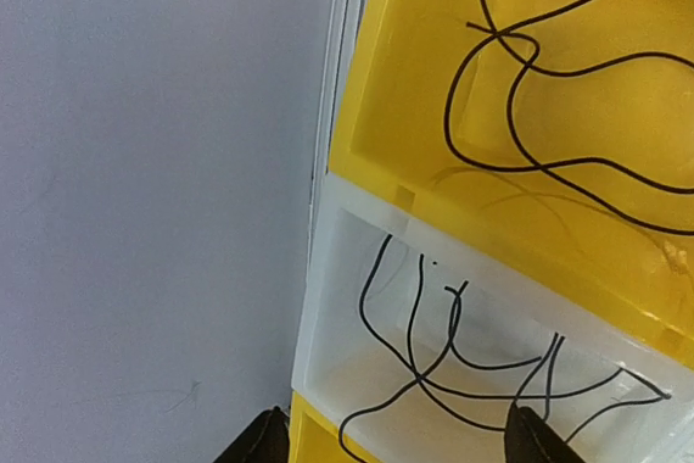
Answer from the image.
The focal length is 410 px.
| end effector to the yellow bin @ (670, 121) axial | 7.7 centimetres |
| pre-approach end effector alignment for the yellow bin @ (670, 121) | Right 11.0 centimetres; up 6.5 centimetres |
